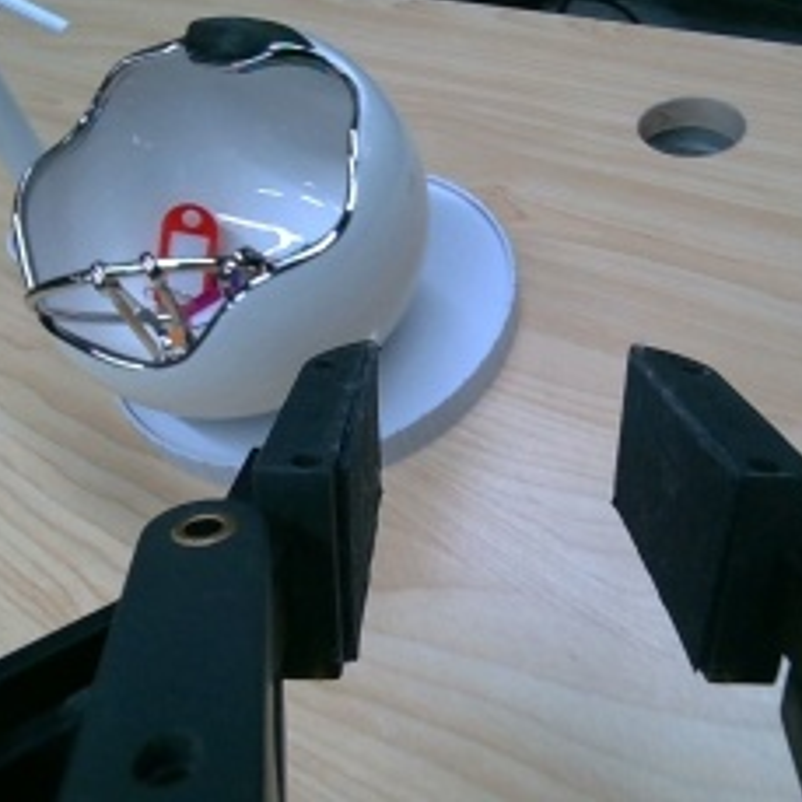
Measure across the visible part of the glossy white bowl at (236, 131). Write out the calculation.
True size ≈ 12.5 cm
Edge pixels: (49, 331), (393, 108)
Size in pixels = √((393 − 49)² + (331 − 108)²) = 410 px
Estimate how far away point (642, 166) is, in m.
0.351
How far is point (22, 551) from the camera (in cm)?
26.9
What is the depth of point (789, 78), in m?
0.378
